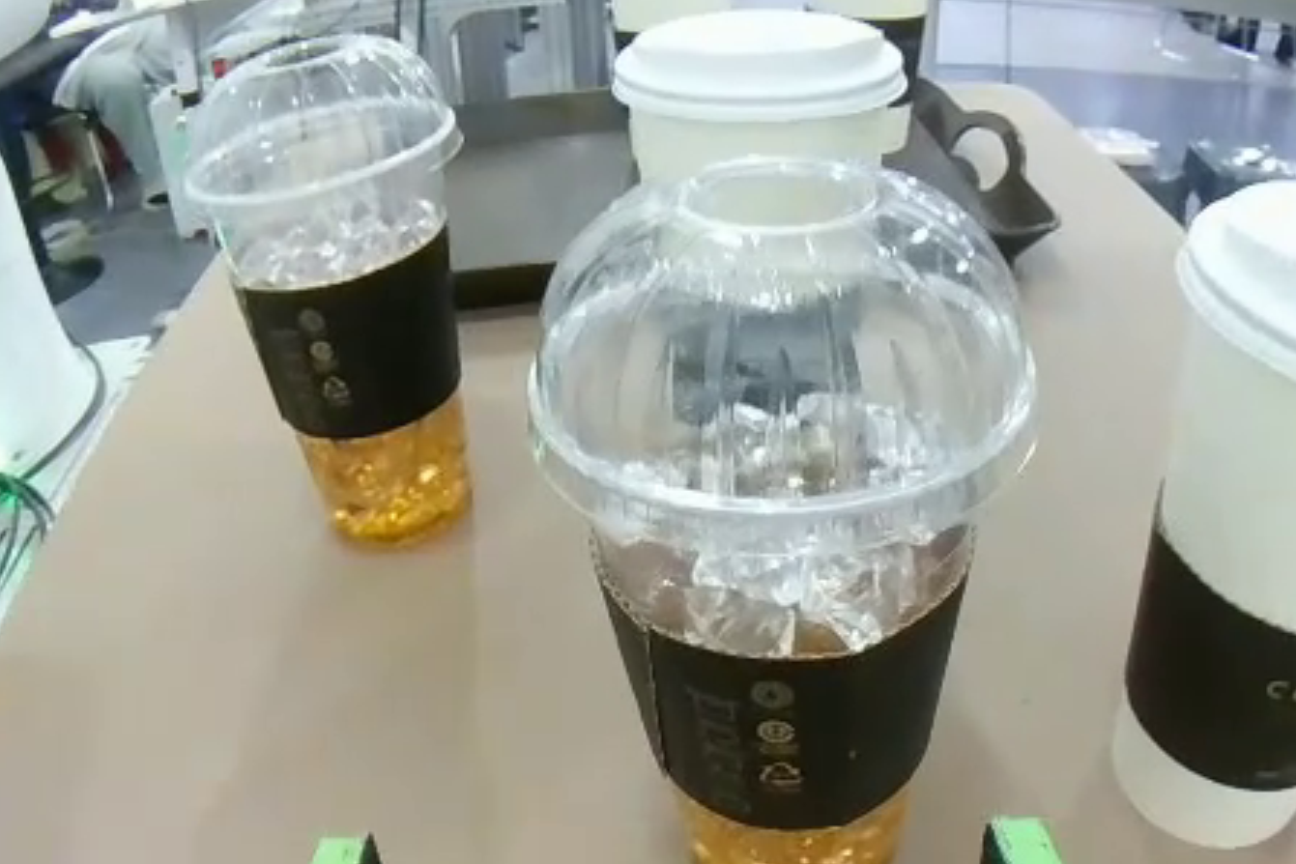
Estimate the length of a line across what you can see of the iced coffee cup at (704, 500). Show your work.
Actual size ≈ 8.2 cm
Endpoints: (534, 443), (962, 587)
Apparent size = √((962 − 534)² + (587 − 443)²) = 452 px
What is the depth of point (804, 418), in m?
0.15
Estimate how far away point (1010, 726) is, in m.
0.31
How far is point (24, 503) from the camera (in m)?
0.59
